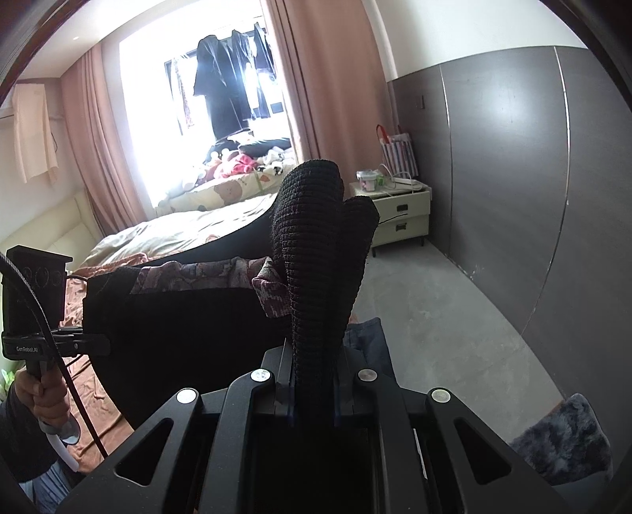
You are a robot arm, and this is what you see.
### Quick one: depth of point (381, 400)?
I'd say 2.7in.

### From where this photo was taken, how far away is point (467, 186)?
Roughly 47.2in.

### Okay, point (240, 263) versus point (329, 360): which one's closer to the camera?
Point (329, 360) is closer to the camera.

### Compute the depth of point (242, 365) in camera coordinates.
6.1in or so.

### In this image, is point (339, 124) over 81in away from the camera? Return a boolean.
false

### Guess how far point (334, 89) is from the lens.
56.2in or so.

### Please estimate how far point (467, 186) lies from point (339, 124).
That's roughly 38.1in.

